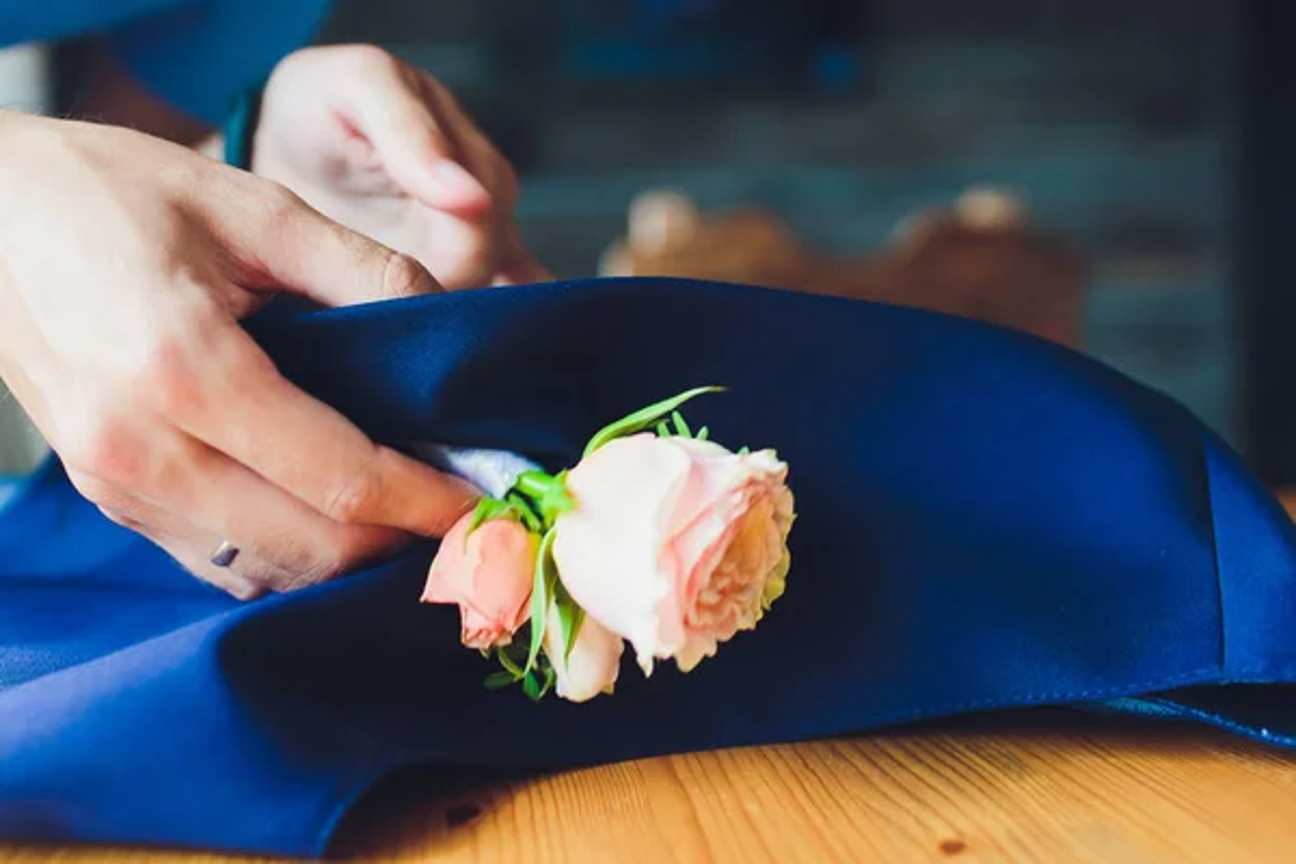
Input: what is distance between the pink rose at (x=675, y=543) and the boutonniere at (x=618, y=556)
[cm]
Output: 1.2 centimetres
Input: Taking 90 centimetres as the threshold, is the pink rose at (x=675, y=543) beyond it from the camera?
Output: no
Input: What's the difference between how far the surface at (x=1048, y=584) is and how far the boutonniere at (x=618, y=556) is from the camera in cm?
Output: 7.1 centimetres
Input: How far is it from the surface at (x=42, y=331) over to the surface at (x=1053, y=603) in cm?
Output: 24.6 centimetres
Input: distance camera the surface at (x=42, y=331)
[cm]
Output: 45.4 centimetres
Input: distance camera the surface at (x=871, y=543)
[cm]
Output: 49.6 centimetres
